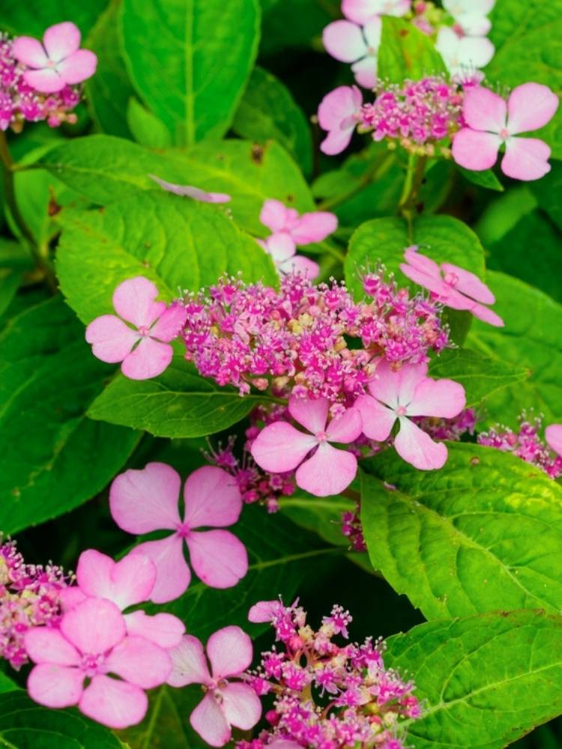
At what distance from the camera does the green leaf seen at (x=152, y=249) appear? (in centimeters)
41.2 centimeters, roughly.

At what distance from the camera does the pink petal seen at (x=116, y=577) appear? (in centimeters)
34.2 centimeters, roughly.

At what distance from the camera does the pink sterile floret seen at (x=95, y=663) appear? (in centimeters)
32.1 centimeters, roughly.

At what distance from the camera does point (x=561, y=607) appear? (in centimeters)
35.1 centimeters, roughly.

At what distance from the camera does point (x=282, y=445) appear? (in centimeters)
35.8 centimeters, roughly.

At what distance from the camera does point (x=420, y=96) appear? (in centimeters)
40.9 centimeters, roughly.

